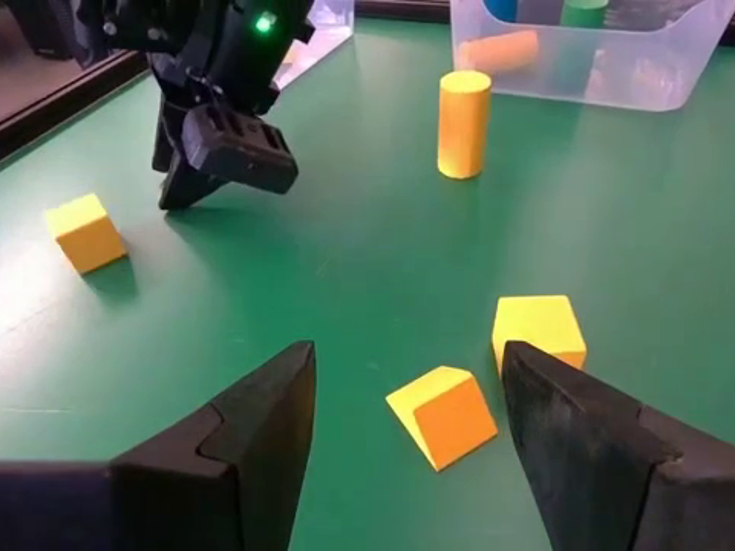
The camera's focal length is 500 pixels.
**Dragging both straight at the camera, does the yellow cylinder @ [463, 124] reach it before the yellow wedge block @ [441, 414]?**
No.

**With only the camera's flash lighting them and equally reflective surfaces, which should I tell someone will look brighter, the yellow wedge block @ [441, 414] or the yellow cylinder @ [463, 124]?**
The yellow wedge block.

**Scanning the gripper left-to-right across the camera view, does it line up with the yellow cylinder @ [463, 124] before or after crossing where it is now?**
After.

